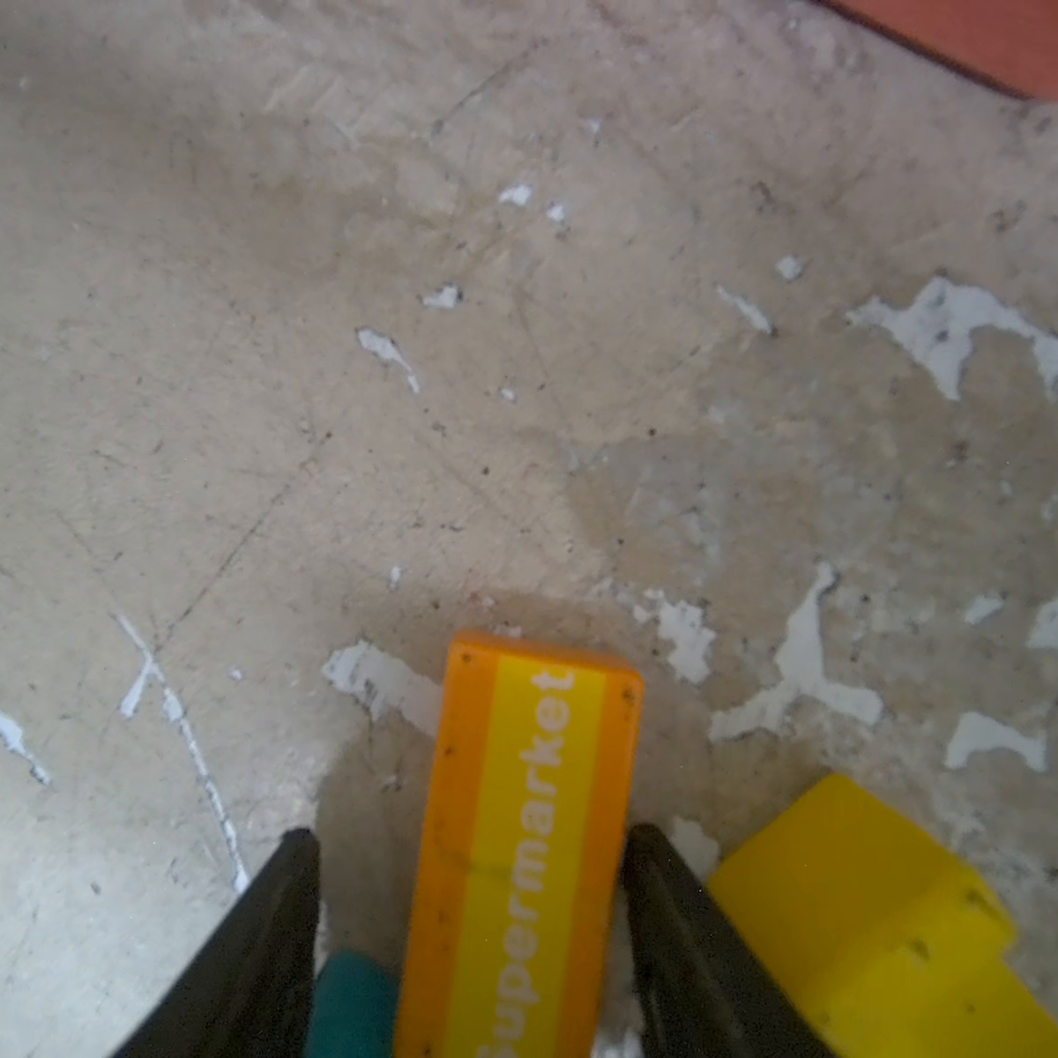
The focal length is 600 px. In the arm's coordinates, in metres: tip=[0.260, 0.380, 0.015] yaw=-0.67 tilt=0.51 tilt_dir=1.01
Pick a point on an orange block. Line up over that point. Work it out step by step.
Orange block: at (524, 831)
Going straight down, the gripper lands at: (459, 866)
Gap right in the picture ≈ 0.010 m
Gap up in the picture ≈ 0.009 m
Picture right, in the arm's axes = (cos(yaw), sin(yaw)) = (cos(-0.67), sin(-0.67)) = (0.784, -0.621)
Picture up, in the arm's axes = (-sin(yaw), cos(yaw)) = (0.621, 0.784)
Move = gap right × picture right + gap up × picture up = 0.010 × (0.784, -0.621) + 0.009 × (0.621, 0.784) = (0.013, 0.001) m
Target = tip + move = (0.260, 0.380) + (0.013, 0.001) = (0.273, 0.381) m
Distance to move = √(0.013² + 0.001²) = 0.013 m
Lined up already (within 0.02 m)? 0.013 < 0.02, so yes
